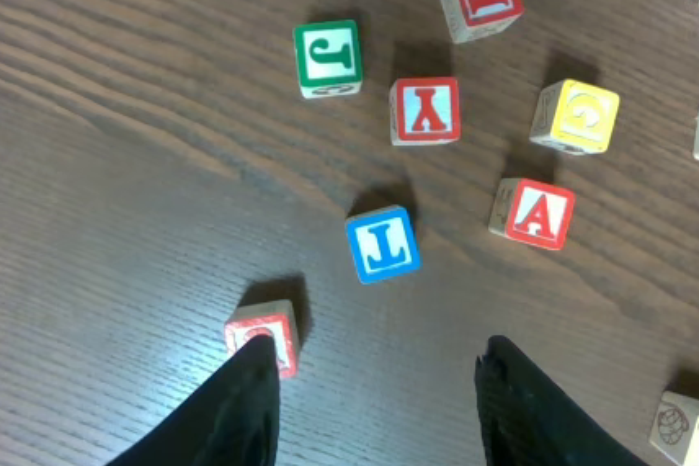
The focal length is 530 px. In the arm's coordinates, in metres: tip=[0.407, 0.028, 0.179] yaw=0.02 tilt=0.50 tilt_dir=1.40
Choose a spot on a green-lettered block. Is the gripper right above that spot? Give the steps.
Green-lettered block: pixel (325, 40)
Spot straight below the gripper: (336, 254)
Gap right in the image ≈ -0.007 m
Gap up in the image ≈ 0.104 m
Image right, in the arm's axes = (cos(yaw), sin(yaw)) = (cos(0.02), sin(0.02)) = (1.000, 0.020)
Image up, in the arm's axes = (-sin(yaw), cos(yaw)) = (-0.020, 1.000)
Move = gap right * image right + gap up * image up = -0.007 * (1.000, 0.020) + 0.104 * (-0.020, 1.000) = (-0.009, 0.104) m
Target = tip + move = (0.407, 0.028) + (-0.009, 0.104) = (0.398, 0.132) m
Length of the move = sqrt((-0.009)^2 + 0.104^2) = 0.104 m
Lined up (within 0.02 m)? 0.104 >= 0.02, so no
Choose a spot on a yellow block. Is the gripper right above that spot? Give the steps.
Yellow block: pixel (587, 107)
Spot straight below the gripper: (336, 254)
Gap right in the image ≈ 0.122 m
Gap up in the image ≈ 0.076 m
Image right, in the arm's axes = (cos(yaw), sin(yaw)) = (cos(0.02), sin(0.02)) = (1.000, 0.020)
Image up, in the arm's axes = (-sin(yaw), cos(yaw)) = (-0.020, 1.000)
Move = gap right * image right + gap up * image up = 0.122 * (1.000, 0.020) + 0.076 * (-0.020, 1.000) = (0.120, 0.078) m
Target = tip + move = (0.407, 0.028) + (0.120, 0.078) = (0.527, 0.106) m
Length of the move = sqrt(0.120^2 + 0.078^2) = 0.143 m
Lined up (within 0.02 m)? 0.143 >= 0.02, so no
